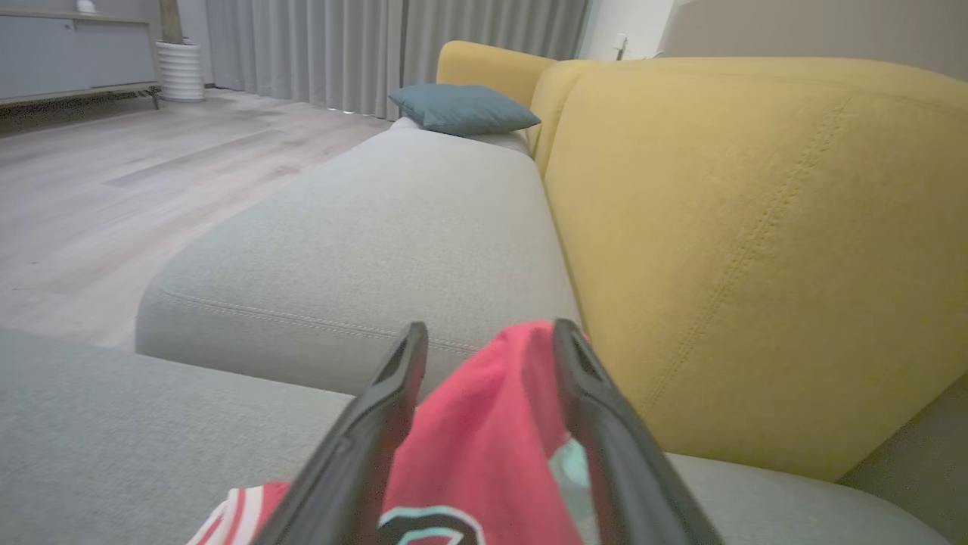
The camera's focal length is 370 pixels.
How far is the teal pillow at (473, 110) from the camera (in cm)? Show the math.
Actual size: about 52.4 cm
Edges: (400, 107), (533, 113)
Size in the image = sqrt((533 - 400)^2 + (113 - 107)^2) = 133 px
Distance from the camera = focal length * actual size / size in the image = 370 * 52.4 / 133 = 145.8 cm
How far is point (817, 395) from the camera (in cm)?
34.6
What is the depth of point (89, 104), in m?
2.126
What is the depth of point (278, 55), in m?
3.048
